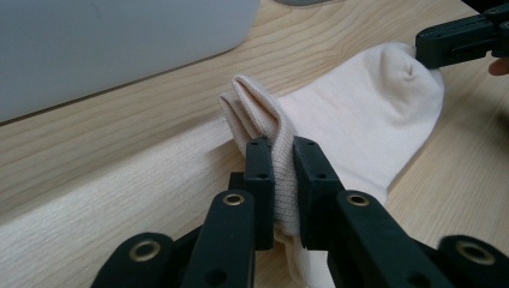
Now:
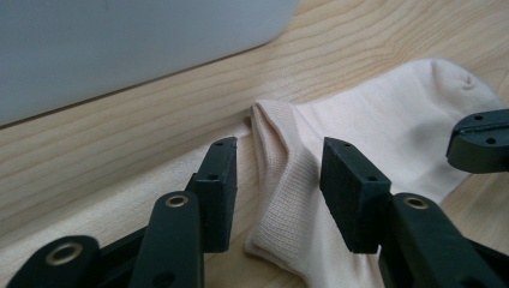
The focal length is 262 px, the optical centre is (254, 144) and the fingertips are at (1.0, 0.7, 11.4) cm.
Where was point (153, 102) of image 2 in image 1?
[136, 99]
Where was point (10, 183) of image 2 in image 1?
[15, 167]
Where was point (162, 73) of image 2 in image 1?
[143, 75]
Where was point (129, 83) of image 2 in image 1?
[114, 83]
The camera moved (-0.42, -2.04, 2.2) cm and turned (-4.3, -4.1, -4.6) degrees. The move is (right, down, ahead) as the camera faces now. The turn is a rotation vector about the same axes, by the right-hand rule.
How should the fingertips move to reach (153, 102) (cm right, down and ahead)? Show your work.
Match in image 1: (136, 99)
Lens distortion: small
Corrected for the turn = (136, 99) rotated by (4.3, 4.1, 4.6) degrees = (161, 72)
Disparity in y = 72 - 102 = -30 px
Pixels from centre = 72 - 144 = -72 px
Depth = (focal length * move down - pixels from centre * move ahead) / disparity = (262 * (-2.04) - (-72) * 2.2) / (-30) = (-534.48 - (-158.4)) / (-30) = -376.08 / (-30) = 12.5 cm
Right of the camera = (x - centre x) * depth / focal length = (153 - 254) * 12.5 / 262 = -4.8 cm
Down from the camera = (y - centre y) * depth / focal length = (102 - 144) * 12.5 / 262 = -2.0 cm
From the fingertips = (right, down, depth) - fingertips = (-4.8, -2.0, 12.5) - (1.0, 0.7, 11.4) = (-5.8, -2.7, 1.1) cm
Is that point where the fingertips would close? no
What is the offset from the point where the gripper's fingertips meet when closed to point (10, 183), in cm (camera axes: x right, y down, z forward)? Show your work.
Match in image 1: (15, 167)
Lens distortion: small
Corrected for the turn = (15, 167) rotated by (4.3, 4.1, 4.6) degrees = (47, 129)
Disparity in y = 129 - 183 = -54 px
Pixels from centre = 129 - 144 = -15 px
Depth = (focal length * move down - pixels from centre * move ahead) / disparity = (262 * (-2.04) - (-15) * 2.2) / (-54) = (-534.48 - (-33)) / (-54) = -501.48 / (-54) = 9.3 cm
Right of the camera ~ -8.8 cm
Down from the camera ~ 1.4 cm
From the fingertips = (right, down, depth) - fingertips = (-8.8, 1.4, 9.3) - (1.0, 0.7, 11.4) = (-9.8, 0.7, -2.1) cm
Is that point where the fingertips would close? no
